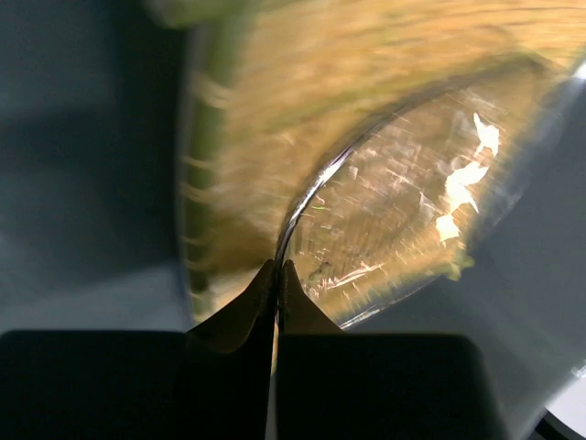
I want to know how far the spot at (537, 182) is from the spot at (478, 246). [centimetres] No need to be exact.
Around 7 cm

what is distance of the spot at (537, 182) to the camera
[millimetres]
Around 270 mm

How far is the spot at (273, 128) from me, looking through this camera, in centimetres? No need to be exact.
Around 10 cm

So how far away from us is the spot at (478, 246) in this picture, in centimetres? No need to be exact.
Around 31 cm

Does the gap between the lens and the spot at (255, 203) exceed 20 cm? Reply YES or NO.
NO

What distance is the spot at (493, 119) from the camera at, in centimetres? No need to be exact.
Around 18 cm

